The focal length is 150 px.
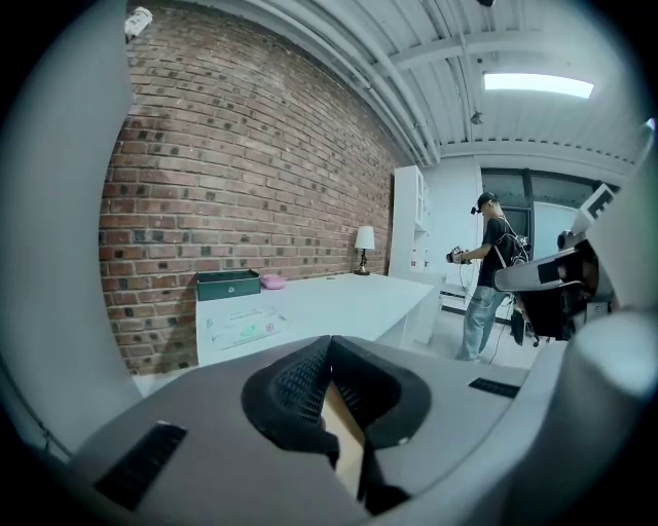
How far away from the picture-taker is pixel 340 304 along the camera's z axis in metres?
0.61

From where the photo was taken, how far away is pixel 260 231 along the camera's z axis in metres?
0.76

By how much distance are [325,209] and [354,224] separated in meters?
0.35

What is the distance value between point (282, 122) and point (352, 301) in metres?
1.06

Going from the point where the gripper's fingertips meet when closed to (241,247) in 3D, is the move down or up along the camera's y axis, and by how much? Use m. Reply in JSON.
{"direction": "up", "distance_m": 0.114}

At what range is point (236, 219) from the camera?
0.67m

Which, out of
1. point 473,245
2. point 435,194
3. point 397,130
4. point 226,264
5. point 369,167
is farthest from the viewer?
point 435,194

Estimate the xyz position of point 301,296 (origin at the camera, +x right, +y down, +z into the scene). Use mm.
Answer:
(-119, 161, 660)

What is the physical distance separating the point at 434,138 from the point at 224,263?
135.49 inches

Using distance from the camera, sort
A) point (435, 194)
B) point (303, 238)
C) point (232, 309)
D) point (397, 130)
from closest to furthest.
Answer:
point (232, 309) → point (303, 238) → point (397, 130) → point (435, 194)

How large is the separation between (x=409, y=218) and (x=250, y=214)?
160.8cm

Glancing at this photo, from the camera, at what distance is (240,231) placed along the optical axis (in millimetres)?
683

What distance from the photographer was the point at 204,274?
574mm

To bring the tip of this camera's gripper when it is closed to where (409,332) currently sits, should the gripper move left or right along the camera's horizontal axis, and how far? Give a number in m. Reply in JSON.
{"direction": "right", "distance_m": 0.587}

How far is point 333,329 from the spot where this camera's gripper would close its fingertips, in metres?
0.34

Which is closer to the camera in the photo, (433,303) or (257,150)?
(257,150)

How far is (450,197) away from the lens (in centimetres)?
223.3

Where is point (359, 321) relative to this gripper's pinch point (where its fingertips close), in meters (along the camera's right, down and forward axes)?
(0.089, 0.145, 0.366)

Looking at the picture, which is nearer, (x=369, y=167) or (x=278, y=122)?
(x=278, y=122)

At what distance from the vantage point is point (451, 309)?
2.29 metres

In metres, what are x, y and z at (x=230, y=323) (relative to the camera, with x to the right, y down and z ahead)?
(-0.218, 0.142, 0.299)

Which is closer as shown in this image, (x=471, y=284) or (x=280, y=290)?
(x=280, y=290)

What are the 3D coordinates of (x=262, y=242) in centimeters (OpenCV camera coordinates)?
(-34.7, -8.7, 77.5)

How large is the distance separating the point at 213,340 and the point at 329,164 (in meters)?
1.18

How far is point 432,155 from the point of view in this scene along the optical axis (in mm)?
2085

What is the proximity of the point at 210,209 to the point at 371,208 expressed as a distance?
1.35m

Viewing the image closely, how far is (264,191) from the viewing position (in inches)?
29.15
